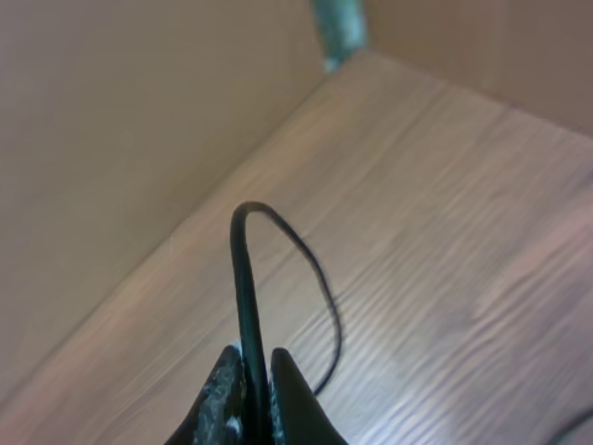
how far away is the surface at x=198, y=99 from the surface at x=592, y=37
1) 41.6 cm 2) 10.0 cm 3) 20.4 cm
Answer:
1) 41.6 cm
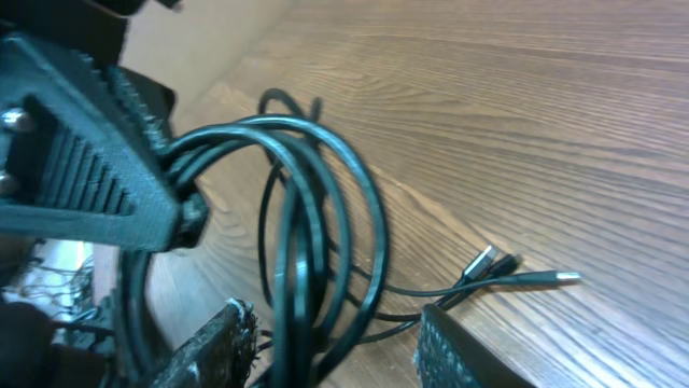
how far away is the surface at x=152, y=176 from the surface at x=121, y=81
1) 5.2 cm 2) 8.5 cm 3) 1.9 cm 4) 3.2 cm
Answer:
1) 5.2 cm
